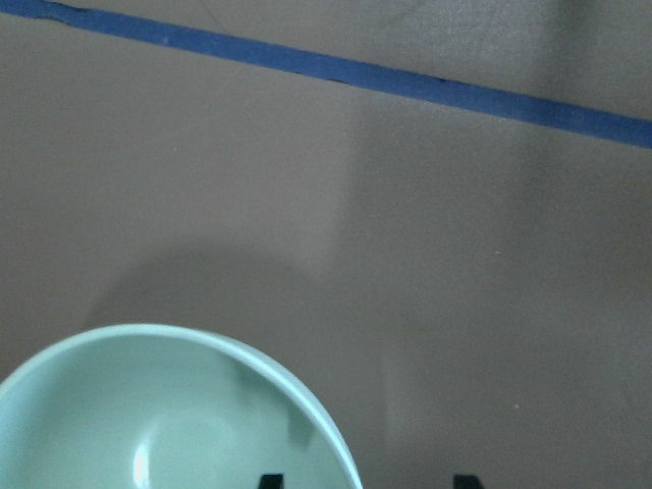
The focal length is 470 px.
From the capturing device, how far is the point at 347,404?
18.6 cm

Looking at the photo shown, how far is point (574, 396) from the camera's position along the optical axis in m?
0.174

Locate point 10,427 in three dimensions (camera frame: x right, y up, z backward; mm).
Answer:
(-107, -62, -158)

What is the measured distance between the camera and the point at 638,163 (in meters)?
0.173

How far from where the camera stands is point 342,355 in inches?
7.36

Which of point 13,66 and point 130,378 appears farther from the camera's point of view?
point 13,66

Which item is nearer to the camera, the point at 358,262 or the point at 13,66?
the point at 358,262

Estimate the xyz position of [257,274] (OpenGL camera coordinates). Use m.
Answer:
(-0.029, -0.013, -0.193)

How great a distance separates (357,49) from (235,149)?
6.4cm

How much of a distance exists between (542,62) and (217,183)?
0.136 m

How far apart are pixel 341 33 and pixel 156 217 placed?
0.108 metres

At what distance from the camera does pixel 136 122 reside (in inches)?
7.94

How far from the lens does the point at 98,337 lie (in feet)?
0.535

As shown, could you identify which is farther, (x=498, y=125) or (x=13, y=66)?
(x=13, y=66)

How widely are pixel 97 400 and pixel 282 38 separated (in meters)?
0.160

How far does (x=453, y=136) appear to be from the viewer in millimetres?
183

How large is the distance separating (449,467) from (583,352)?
6.6cm

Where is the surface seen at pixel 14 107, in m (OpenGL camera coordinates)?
(-0.140, 0.061, -0.210)

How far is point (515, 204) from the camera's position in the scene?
0.179 meters

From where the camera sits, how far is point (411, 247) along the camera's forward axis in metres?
0.184

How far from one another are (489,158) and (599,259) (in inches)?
2.16
